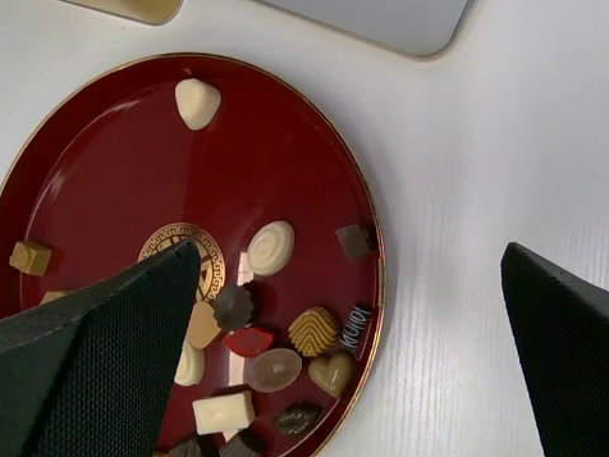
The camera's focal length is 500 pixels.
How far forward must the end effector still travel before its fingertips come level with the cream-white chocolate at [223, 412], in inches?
0.5 inches
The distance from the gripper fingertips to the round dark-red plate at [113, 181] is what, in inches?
11.3 inches
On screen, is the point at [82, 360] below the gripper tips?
yes
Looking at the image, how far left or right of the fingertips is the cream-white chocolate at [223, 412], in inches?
3.2 inches to the left
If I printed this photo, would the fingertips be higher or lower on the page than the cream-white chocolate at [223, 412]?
higher
